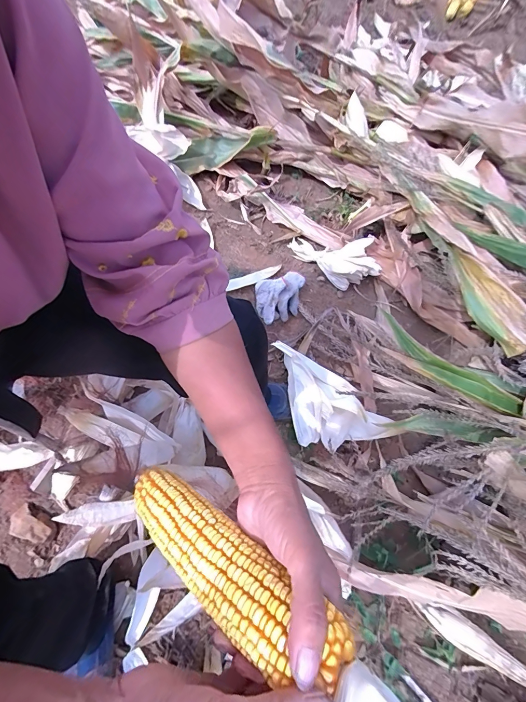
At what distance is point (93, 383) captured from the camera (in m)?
0.62

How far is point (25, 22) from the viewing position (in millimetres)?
139

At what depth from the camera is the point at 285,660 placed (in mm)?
174

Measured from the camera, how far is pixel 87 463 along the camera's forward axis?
454mm

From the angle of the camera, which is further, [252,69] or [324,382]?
[252,69]

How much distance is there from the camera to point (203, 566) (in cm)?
21.7

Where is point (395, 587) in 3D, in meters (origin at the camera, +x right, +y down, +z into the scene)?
(0.231, 0.411, 0.544)

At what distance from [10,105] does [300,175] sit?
106.7 cm

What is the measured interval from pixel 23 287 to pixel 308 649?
12.06 inches

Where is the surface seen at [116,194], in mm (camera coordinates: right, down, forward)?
(-98, -105, 209)

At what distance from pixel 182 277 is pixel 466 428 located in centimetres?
61.6

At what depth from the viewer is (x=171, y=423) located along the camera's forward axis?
0.65 meters

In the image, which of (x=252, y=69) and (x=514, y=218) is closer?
(x=514, y=218)

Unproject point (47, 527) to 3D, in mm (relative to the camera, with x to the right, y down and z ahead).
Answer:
(-404, 331, 585)

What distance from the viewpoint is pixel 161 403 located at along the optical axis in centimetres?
69.7

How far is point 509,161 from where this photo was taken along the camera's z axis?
0.83 meters

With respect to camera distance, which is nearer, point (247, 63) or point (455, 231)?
point (455, 231)

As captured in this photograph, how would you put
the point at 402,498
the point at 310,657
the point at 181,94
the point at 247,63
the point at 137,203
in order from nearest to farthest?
the point at 310,657, the point at 137,203, the point at 402,498, the point at 247,63, the point at 181,94

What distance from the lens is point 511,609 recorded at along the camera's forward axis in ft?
1.78

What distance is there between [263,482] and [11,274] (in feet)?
0.79

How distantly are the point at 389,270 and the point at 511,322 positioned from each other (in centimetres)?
35.1

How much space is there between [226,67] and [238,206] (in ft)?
1.17

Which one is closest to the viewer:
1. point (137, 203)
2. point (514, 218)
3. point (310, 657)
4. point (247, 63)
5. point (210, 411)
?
point (310, 657)
